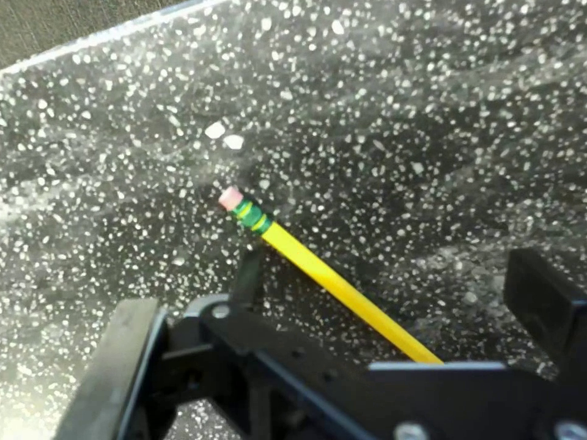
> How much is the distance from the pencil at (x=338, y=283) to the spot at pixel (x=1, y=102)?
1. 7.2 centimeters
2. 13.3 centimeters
2. 13.3 centimeters
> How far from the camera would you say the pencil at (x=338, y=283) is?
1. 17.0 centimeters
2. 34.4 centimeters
1. 17.0 centimeters
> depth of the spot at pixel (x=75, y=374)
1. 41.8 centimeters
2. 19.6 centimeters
2. 19.6 centimeters
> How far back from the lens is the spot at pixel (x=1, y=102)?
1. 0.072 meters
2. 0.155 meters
2. 0.155 meters
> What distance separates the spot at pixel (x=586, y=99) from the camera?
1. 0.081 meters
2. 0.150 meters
2. 0.150 meters
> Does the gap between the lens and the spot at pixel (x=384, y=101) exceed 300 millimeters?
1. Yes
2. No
2. No
